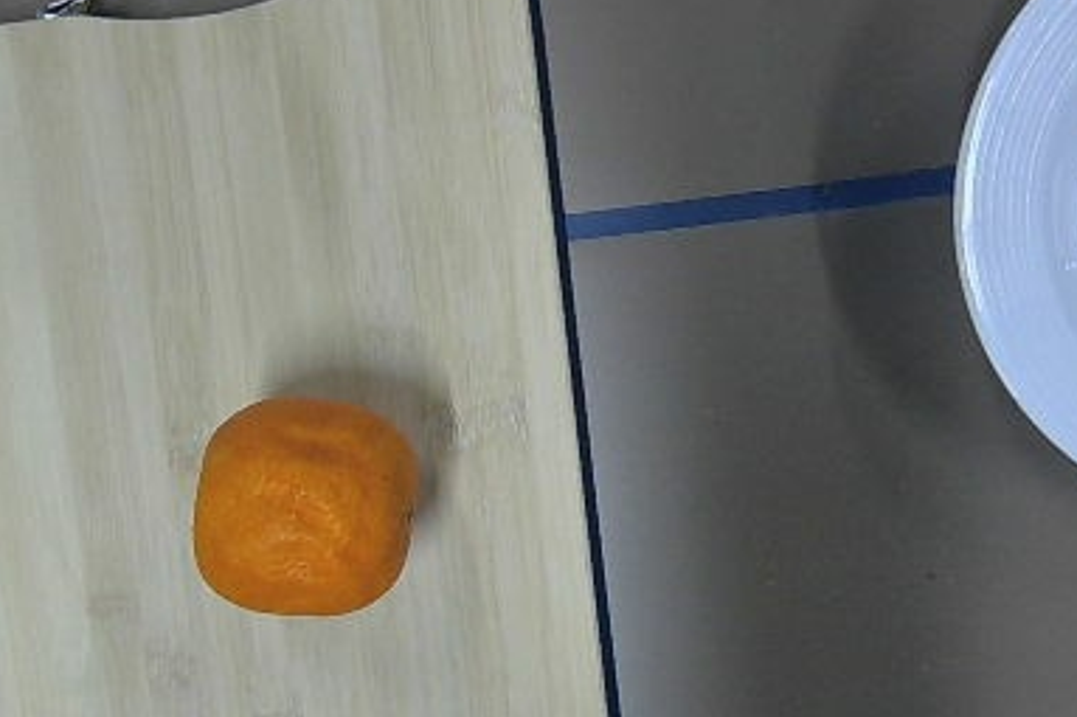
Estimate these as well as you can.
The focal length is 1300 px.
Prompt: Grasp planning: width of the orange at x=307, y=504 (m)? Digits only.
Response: 0.070

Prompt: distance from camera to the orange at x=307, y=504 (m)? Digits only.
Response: 0.414

